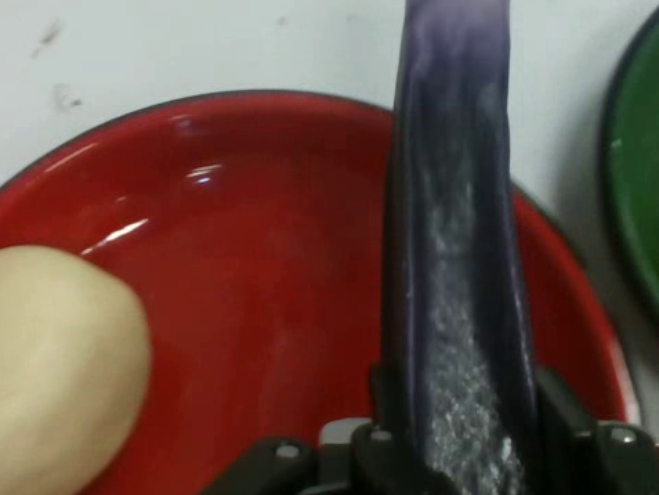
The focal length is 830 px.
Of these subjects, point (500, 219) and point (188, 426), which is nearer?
point (500, 219)

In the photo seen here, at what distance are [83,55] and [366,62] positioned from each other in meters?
0.123

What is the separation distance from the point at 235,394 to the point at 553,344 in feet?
0.356

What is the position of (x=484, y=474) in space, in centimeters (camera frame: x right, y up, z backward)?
(3.0, -4.5, -16.4)

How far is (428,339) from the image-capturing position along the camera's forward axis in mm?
178

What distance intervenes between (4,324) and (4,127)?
13.9cm

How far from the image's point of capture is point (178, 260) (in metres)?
0.313

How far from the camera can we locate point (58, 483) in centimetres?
24.7

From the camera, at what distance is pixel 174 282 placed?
310mm

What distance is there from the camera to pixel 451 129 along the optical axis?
20.1 cm

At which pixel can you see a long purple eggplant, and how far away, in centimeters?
[456,262], 18.6 centimeters

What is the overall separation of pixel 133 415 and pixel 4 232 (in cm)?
7.9

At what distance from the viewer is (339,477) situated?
0.136 meters

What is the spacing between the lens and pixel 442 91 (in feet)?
0.674

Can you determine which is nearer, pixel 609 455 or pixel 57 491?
pixel 609 455

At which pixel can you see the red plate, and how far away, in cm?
(257, 275), 30.8 cm

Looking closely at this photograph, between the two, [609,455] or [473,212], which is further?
[473,212]

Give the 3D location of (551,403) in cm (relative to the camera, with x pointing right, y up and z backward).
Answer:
(4.3, -3.0, -16.3)

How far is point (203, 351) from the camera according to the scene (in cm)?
29.8
